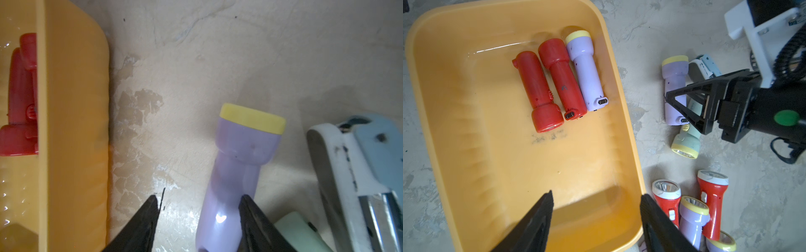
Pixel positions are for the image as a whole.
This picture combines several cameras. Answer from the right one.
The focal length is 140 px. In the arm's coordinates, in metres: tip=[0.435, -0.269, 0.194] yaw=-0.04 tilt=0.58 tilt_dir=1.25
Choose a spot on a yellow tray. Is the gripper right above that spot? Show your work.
Yellow tray: pixel (501, 152)
Where the gripper would land: (582, 160)
Error right in the picture ≈ -0.137 m
Error up in the picture ≈ 0.016 m
Picture right, in the arm's axes = (cos(yaw), sin(yaw)) = (cos(-0.04), sin(-0.04)) = (0.999, -0.040)
Picture up, in the arm's axes = (-sin(yaw), cos(yaw)) = (0.040, 0.999)
Move = error right · picture right + error up · picture up = -0.137 · (0.999, -0.040) + 0.016 · (0.040, 0.999) = (-0.136, 0.021) m
New position = tip + move = (0.435, -0.269) + (-0.136, 0.021) = (0.299, -0.248) m
Distance to move = √((-0.136)² + 0.021²) = 0.138 m
Lined up (within 0.02 m)? 0.138 ≥ 0.02, so no
